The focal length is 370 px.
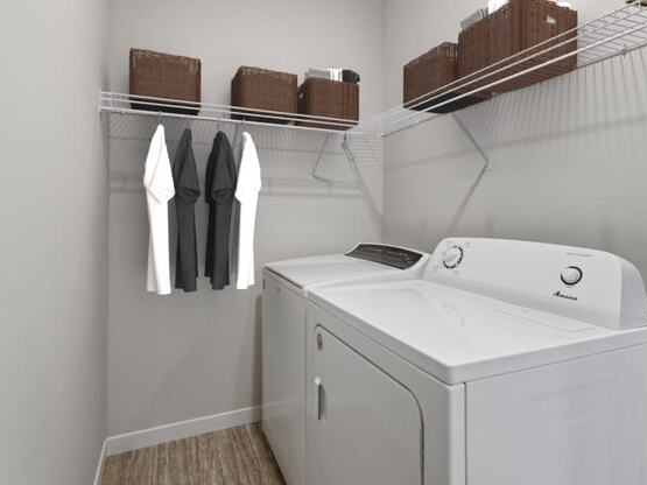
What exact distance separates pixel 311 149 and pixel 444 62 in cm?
99

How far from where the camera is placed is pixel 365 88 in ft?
8.32

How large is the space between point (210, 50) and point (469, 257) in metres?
1.79

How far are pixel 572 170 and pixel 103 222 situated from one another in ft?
6.54

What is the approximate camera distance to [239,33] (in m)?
2.16

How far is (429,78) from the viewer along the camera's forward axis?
166 centimetres

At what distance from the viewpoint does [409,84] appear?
1795 mm

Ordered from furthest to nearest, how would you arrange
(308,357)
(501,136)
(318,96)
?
1. (318,96)
2. (501,136)
3. (308,357)

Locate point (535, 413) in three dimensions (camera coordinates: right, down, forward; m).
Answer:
(0.44, 0.36, 0.78)

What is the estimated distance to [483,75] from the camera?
1.45 meters

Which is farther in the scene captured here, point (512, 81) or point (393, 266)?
point (393, 266)

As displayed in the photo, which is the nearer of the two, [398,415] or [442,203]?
[398,415]

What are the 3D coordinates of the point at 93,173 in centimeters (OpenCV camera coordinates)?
(-92, -28, 146)

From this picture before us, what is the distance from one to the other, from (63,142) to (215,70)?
50.9 inches

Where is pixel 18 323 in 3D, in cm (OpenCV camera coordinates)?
(-59, 16, 69)

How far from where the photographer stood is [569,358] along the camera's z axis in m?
0.83

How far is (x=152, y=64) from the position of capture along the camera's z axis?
1691 mm

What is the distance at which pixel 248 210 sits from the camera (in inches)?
72.8

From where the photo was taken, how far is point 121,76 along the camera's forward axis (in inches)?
75.2

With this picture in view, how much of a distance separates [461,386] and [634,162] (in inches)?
40.6

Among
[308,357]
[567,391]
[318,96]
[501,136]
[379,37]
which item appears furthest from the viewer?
[379,37]

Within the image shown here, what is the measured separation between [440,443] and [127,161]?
1919 mm

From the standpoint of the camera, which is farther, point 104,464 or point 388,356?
point 104,464
